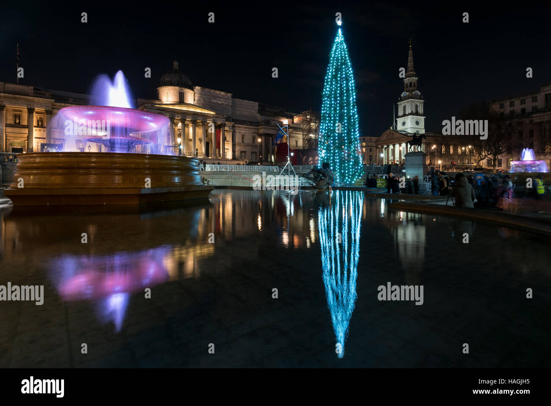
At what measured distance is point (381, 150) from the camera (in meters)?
79.5

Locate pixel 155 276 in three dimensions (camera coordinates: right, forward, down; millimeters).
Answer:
(-1315, 3234, 802)

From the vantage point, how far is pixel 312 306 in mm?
2520

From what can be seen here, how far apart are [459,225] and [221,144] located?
157 feet

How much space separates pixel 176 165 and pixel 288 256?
324 inches

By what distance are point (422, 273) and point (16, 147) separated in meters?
51.0

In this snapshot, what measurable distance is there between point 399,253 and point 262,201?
27.4ft

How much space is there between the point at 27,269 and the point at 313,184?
17901 millimetres

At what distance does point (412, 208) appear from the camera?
366 inches

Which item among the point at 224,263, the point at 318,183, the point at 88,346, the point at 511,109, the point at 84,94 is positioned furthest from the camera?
the point at 511,109

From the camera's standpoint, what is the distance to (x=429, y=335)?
6.79 feet

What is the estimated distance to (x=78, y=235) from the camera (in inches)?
211

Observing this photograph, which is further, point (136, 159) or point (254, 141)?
point (254, 141)

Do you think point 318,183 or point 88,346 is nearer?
point 88,346

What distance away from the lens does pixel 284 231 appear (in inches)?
227

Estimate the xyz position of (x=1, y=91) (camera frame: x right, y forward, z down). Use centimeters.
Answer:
(-3465, 3744, -1412)

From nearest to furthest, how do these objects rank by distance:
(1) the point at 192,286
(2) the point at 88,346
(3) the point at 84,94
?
(2) the point at 88,346 → (1) the point at 192,286 → (3) the point at 84,94

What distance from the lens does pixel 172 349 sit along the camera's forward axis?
74.9 inches

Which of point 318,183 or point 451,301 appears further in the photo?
point 318,183

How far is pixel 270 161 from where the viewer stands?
58438 mm

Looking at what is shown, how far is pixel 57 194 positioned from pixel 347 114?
21364 millimetres

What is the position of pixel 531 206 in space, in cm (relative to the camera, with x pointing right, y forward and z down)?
(863, 998, 11)

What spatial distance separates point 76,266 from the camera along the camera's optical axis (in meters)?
3.55
